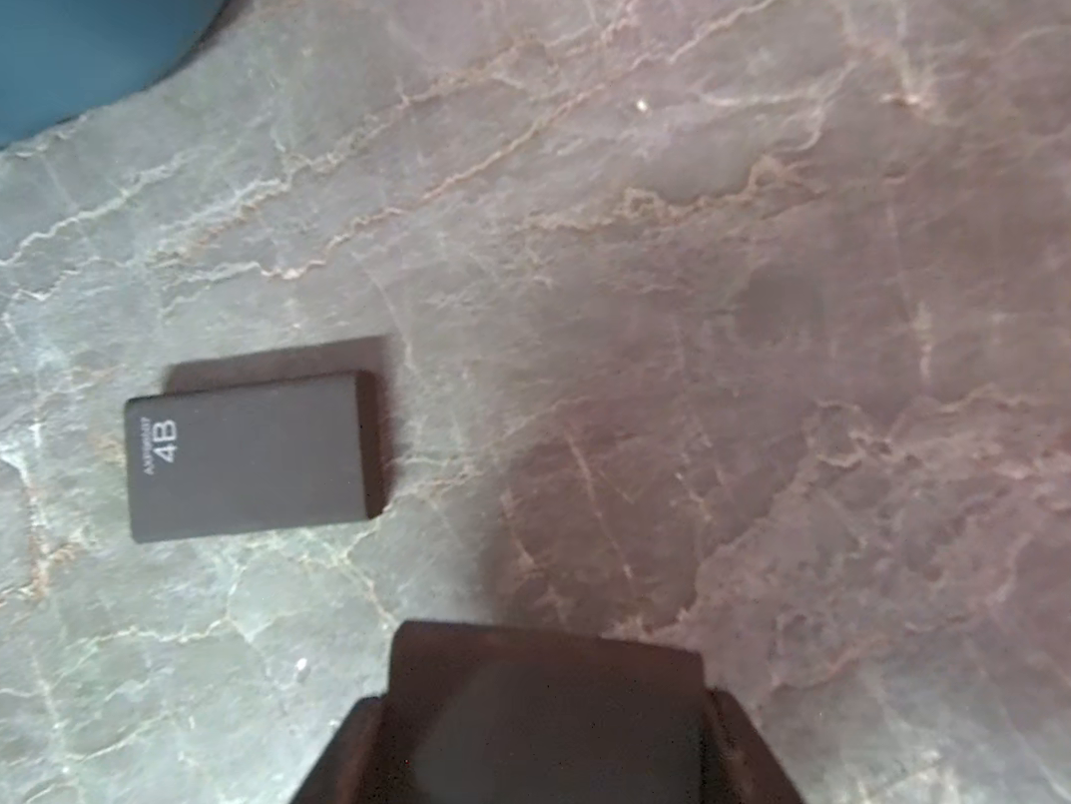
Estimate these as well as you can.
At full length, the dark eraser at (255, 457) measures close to five centimetres.
